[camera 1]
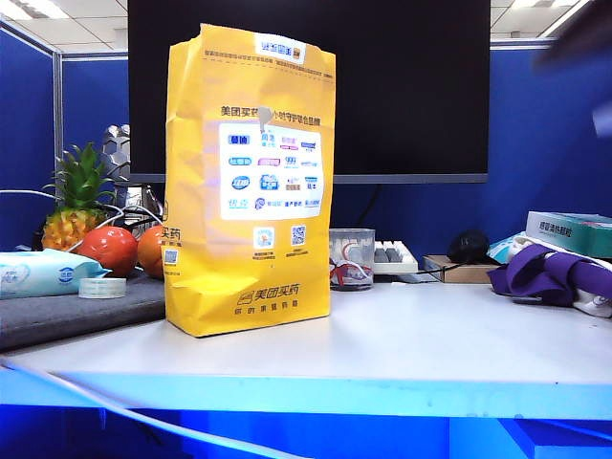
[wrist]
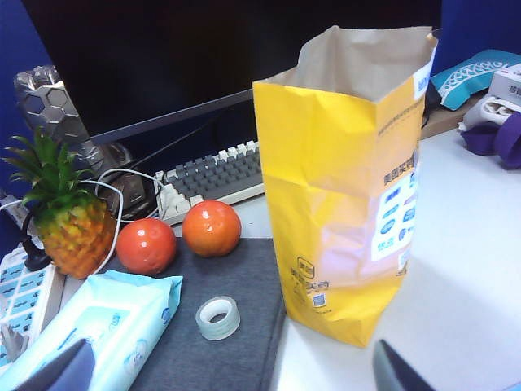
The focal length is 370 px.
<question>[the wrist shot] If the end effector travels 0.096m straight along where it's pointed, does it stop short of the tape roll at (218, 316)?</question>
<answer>Yes</answer>
